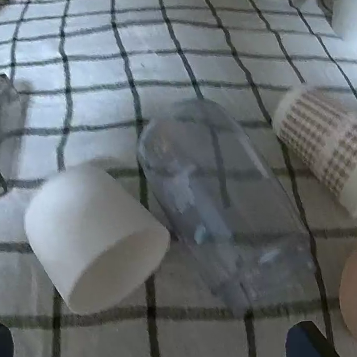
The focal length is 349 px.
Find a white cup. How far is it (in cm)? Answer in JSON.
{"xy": [97, 240], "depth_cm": 16.2}
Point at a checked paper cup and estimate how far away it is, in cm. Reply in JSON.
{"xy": [335, 155], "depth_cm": 20.8}
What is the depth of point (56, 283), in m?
0.174
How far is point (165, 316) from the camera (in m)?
0.210
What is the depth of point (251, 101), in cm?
29.3
